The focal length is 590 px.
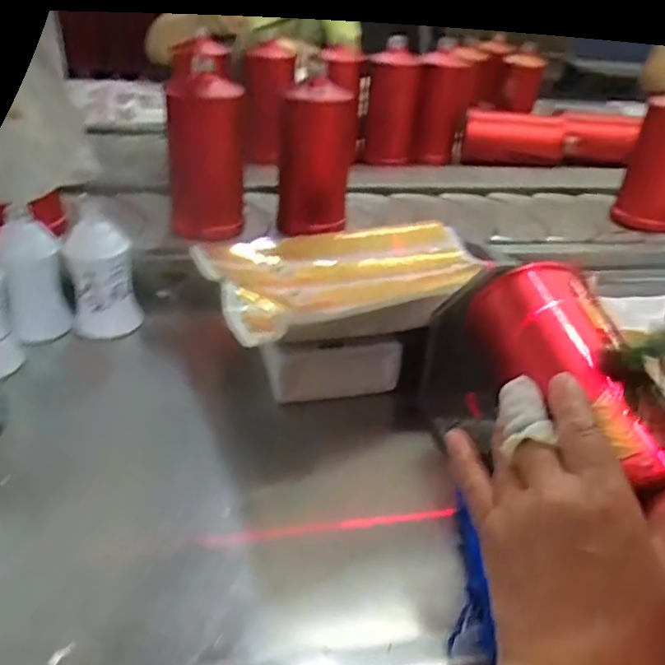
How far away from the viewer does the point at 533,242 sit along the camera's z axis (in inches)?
28.94

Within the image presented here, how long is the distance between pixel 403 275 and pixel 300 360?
0.182 m

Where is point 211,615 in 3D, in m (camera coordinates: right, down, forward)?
(-0.066, 0.154, 0.322)

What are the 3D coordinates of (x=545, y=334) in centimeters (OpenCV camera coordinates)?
(13.0, 0.1, 36.2)

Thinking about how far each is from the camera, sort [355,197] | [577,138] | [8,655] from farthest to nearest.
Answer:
[577,138] → [355,197] → [8,655]

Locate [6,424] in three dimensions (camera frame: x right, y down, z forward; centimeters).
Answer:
(-24.9, 7.0, 45.2)

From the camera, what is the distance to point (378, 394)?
493mm

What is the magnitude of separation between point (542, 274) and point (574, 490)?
158mm

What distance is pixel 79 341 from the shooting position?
55.2 centimetres

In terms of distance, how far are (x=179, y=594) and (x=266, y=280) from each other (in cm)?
30.2

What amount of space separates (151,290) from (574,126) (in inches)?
37.37

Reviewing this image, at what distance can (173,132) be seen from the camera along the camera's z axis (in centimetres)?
64.5

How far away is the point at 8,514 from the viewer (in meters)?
0.372

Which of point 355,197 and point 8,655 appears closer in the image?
point 8,655

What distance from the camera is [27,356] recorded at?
0.522 metres

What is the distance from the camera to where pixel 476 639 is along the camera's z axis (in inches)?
12.40

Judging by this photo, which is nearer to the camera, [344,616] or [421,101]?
[344,616]

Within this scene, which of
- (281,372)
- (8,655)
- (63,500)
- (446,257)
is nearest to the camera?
(8,655)

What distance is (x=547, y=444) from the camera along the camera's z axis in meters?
0.288

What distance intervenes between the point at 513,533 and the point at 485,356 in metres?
0.177

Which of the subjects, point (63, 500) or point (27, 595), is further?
point (63, 500)

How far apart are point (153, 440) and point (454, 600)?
242mm

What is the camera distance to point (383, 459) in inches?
17.30
